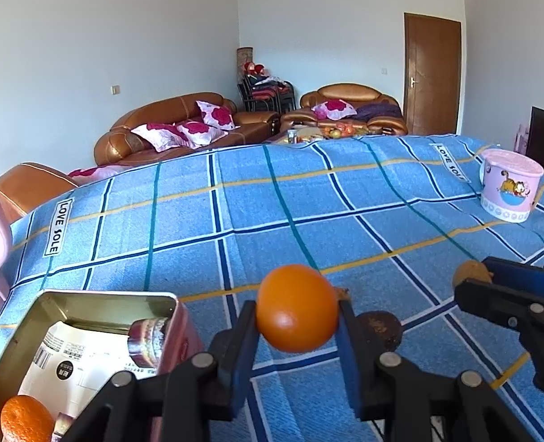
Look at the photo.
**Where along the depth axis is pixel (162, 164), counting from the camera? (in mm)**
364 millimeters from the camera.

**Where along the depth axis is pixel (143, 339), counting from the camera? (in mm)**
143 millimeters from the camera.

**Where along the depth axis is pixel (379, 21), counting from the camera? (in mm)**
2977 millimeters from the camera.

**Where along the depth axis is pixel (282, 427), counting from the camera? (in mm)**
118 millimeters from the camera.

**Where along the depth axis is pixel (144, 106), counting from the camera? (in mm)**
2340 millimeters from the camera.

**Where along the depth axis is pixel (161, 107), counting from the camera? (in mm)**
2457 millimeters from the camera.

